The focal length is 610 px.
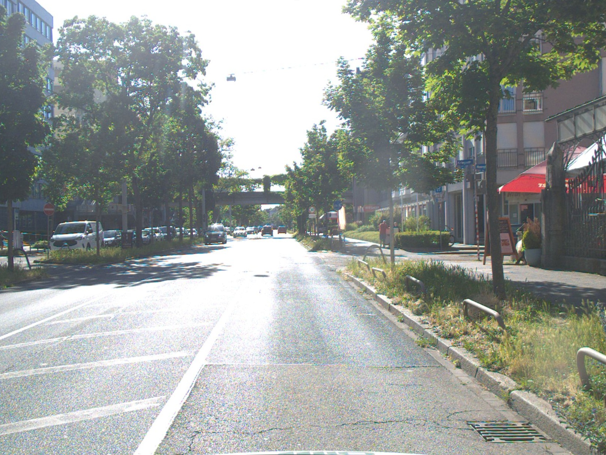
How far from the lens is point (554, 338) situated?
6.18 metres

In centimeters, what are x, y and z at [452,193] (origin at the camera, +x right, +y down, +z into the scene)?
(1014, -221, 4169)

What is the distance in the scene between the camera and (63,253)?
3024 centimetres

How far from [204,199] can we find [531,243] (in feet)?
196

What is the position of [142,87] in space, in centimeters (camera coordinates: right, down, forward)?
(-954, -791, 3621)

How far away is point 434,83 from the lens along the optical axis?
9.22 m

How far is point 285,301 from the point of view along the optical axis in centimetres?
1262

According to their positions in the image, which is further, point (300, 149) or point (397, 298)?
point (300, 149)

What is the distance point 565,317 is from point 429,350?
1835mm

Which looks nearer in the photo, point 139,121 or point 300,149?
point 139,121

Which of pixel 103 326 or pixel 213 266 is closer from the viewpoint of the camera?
pixel 103 326

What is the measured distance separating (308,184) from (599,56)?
36845 mm

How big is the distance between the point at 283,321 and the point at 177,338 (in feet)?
7.03

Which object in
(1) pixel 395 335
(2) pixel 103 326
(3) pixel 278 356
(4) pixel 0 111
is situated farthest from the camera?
(4) pixel 0 111

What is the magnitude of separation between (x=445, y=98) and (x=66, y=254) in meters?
25.0

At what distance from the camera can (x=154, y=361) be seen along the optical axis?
23.1ft

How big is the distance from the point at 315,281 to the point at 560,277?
646 centimetres

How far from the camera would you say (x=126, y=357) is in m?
7.22

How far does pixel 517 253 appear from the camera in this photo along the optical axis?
18364mm

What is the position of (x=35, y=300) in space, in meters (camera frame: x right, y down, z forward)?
(-6.20, 1.60, 14.08)

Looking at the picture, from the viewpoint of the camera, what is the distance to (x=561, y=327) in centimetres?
722

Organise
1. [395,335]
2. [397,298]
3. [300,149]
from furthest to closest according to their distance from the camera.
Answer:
[300,149] → [397,298] → [395,335]

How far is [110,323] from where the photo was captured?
9643mm
